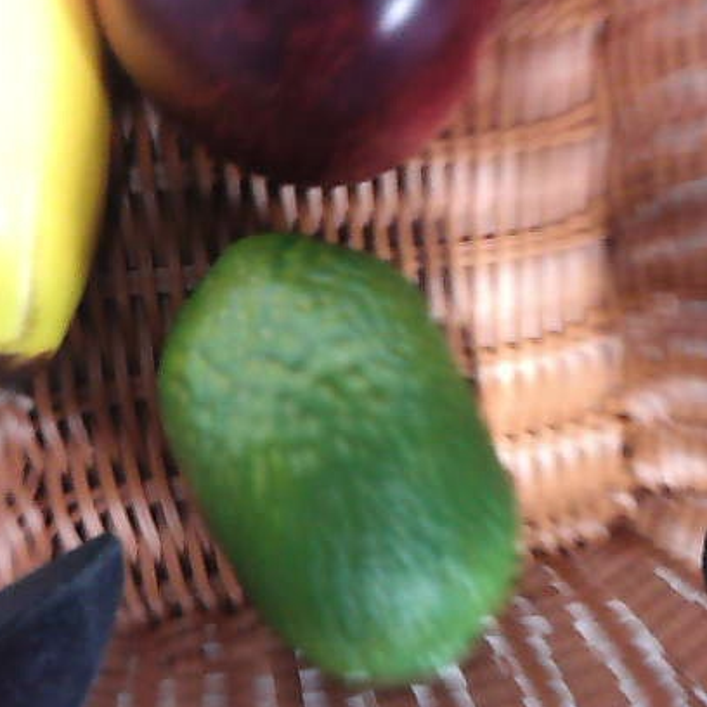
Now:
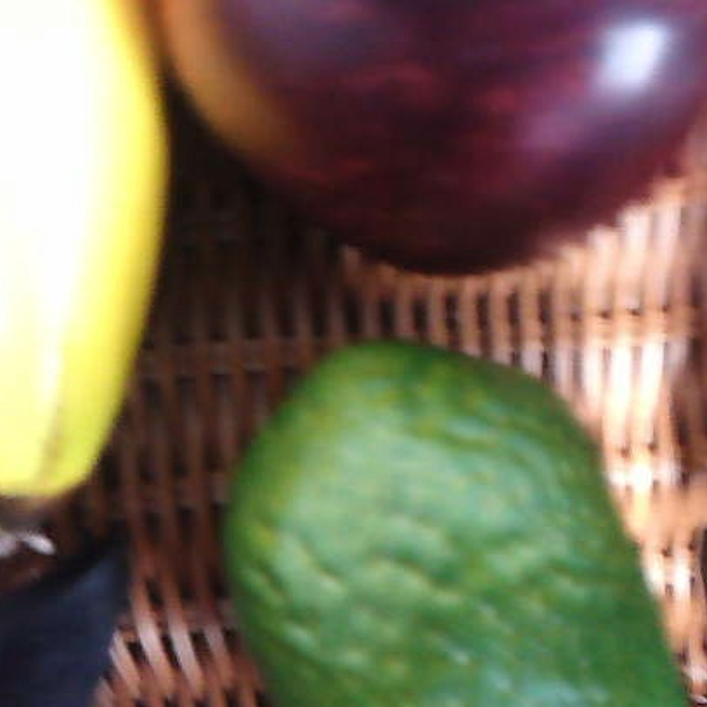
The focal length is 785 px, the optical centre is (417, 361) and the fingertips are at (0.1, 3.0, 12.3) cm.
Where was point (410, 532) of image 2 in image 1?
[274, 339]
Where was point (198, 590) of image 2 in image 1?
[153, 468]
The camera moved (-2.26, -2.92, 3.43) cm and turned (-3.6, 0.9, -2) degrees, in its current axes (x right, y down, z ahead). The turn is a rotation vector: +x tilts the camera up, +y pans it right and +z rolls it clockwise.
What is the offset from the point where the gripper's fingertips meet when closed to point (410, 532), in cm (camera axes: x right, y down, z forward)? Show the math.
In image 1: (274, 339)
Lens distortion: small
With the camera's turn undone = (274, 339) rotated by (3.6, -0.9, 2) degrees = (262, 284)
Shift in y = 284 - 532 = -248 px
Pixels from centre = 284 - 361 = -77 px
Depth = (focal length * move down - pixels from centre * move ahead) / shift = (785 * (-2.92) - (-77) * 3.43) / (-248) = (-2292.2 - (-264.11)) / (-248) = -2028.09 / (-248) = 8.2 cm
Right of the camera = (x - centre x) * depth / focal length = (410 - 417) * 8.2 / 785 = -0.1 cm
Down from the camera = (y - centre y) * depth / focal length = (532 - 361) * 8.2 / 785 = 1.8 cm
Offset = (right, down, depth) - fingertips = (-0.1, 1.8, 8.2) - (0.1, 3.0, 12.3) = (-0.2, -1.2, -4.1) cm
Between the fingers? no
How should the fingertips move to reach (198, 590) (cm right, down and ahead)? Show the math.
In image 1: (153, 468)
Lens distortion: small
With the camera's turn undone = (153, 468) rotated by (3.6, -0.9, 2) degrees = (138, 409)
Shift in y = 409 - 590 = -181 px
Pixels from centre = 409 - 361 = 48 px
Depth = (focal length * move down - pixels from centre * move ahead) / shift = (785 * (-2.92) - 48 * 3.43) / (-181) = (-2292.2 - 164.64) / (-181) = -2456.84 / (-181) = 13.6 cm
Right of the camera = (x - centre x) * depth / focal length = (198 - 417) * 13.6 / 785 = -3.8 cm
Down from the camera = (y - centre y) * depth / focal length = (590 - 361) * 13.6 / 785 = 4.0 cm
Offset = (right, down, depth) - fingertips = (-3.8, 4.0, 13.6) - (0.1, 3.0, 12.3) = (-3.9, 1.0, 1.3) cm
Between the fingers? maybe
